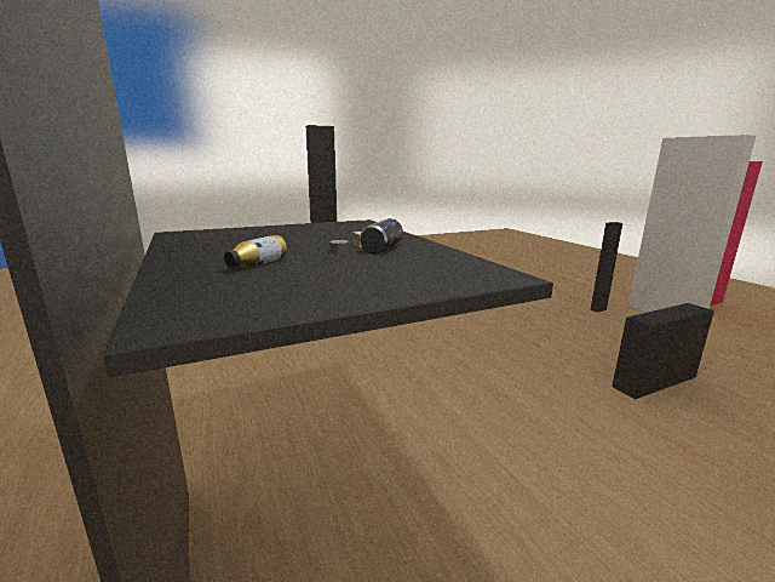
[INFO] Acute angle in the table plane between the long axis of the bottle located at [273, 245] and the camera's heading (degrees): 29
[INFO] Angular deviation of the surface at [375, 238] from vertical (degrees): 0
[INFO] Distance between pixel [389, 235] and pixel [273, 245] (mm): 253
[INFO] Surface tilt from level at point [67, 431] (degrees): 90
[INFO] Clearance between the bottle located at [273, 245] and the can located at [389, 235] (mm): 165
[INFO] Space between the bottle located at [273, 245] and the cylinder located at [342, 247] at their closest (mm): 109
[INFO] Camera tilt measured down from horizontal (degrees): 18
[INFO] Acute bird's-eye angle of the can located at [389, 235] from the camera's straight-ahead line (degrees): 20
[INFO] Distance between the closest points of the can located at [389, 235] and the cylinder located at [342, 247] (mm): 29
